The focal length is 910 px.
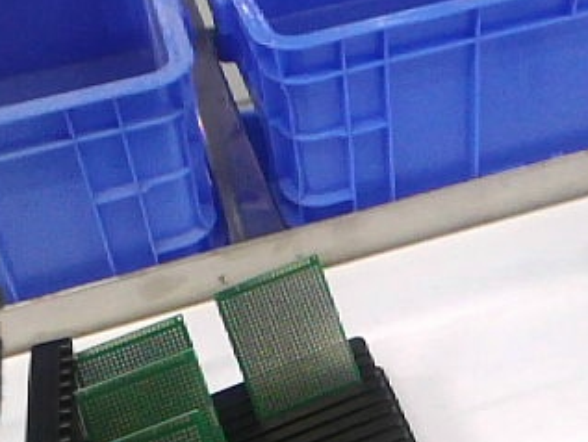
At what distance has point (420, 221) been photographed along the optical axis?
2.150 feet

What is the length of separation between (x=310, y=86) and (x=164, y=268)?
0.524 feet

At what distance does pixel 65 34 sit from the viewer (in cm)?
81.6

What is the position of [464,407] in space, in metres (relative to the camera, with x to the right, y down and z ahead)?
(0.096, 0.104, 0.530)

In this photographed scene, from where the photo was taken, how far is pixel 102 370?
47.7cm

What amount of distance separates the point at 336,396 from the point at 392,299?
125 mm

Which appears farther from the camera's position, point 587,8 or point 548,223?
point 548,223

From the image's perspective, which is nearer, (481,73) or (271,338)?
(271,338)

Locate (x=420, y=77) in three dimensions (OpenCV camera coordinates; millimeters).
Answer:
(83, -94, 588)

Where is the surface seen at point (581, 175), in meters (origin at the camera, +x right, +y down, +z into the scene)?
(0.212, -0.034, 0.670)

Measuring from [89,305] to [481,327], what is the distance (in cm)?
25.6

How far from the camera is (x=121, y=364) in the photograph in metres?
0.477

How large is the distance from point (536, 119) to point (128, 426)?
13.97 inches

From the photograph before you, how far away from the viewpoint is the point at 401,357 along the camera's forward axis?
569mm

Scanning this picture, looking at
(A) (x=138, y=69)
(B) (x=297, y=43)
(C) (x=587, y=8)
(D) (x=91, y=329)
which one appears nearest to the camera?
(B) (x=297, y=43)

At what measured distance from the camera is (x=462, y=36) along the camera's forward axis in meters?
0.574

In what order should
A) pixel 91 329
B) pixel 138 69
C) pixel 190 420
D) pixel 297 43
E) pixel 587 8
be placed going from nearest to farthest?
1. pixel 190 420
2. pixel 297 43
3. pixel 587 8
4. pixel 91 329
5. pixel 138 69

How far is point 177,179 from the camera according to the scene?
1.928 ft

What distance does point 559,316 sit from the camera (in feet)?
1.895

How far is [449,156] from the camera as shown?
25.28 inches

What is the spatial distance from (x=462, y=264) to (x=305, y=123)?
5.86 inches

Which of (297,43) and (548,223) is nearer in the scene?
(297,43)

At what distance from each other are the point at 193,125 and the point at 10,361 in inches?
7.70
